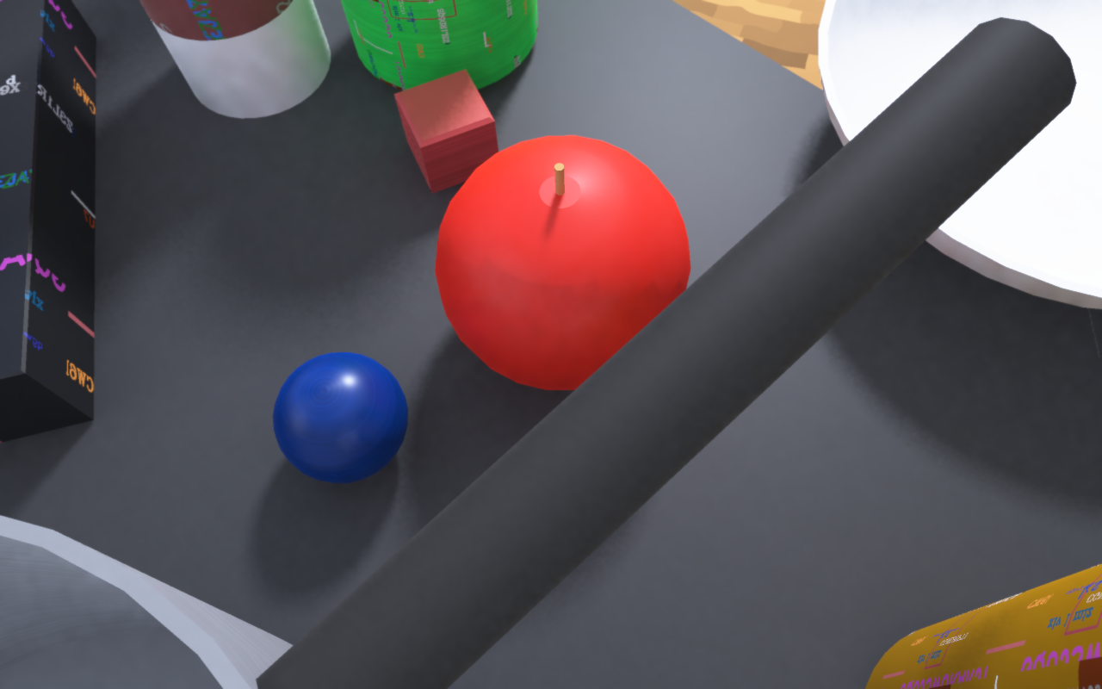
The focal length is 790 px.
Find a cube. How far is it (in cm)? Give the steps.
Location: (448, 128)
Endpoints: (409, 145), (491, 114)
Span in the image = sqrt((491 - 409)^2 + (145 - 114)^2) = 88 px
True span ≈ 3.2 cm
Distance from the camera = focal length * true span / span in the image = 790 * 3.2 / 88 = 28.7 cm
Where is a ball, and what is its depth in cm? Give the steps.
Location: (340, 417)
Endpoints: (273, 417), (407, 417)
Span in the image = 407 - 273 = 134 px
True span ≈ 3.8 cm
Distance from the camera = focal length * true span / span in the image = 790 * 3.8 / 134 = 22.4 cm
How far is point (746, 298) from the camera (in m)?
0.13
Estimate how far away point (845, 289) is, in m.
0.13
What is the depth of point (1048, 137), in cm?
30.3
